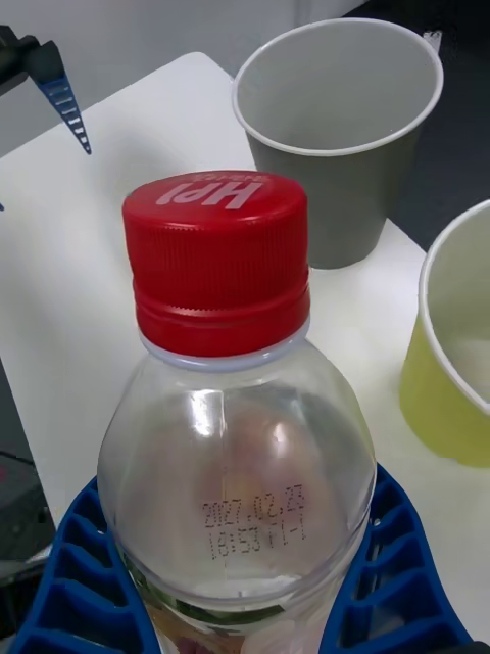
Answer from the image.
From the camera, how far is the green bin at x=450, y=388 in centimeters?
28.0 cm

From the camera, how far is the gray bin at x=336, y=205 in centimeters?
44.2 cm

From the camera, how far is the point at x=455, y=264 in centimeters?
35.1 cm

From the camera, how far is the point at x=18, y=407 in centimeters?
56.3 cm

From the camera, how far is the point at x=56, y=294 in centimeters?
64.2 cm

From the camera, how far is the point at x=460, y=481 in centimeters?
43.5 cm

